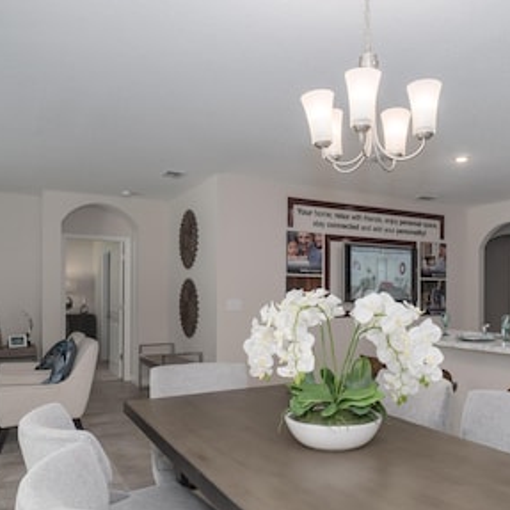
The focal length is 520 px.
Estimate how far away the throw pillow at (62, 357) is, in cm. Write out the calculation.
Edge pixels: (65, 339), (61, 382)
True size ~ 36.0 cm
Size in pixels = sqrt((65 - 61)**2 + (382 - 339)**2) = 43 px
Depth = focal length * true size / size in pixels = 520 * 36.0 / 43 = 435.3 cm
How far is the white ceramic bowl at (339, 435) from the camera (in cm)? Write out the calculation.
Edge pixels: (284, 423), (380, 425)
True size ~ 28.6 cm
Size in pixels = sqrt((380 - 284)**2 + (425 - 423)**2) = 96 px
Depth = focal length * true size / size in pixels = 520 * 28.6 / 96 = 154.9 cm
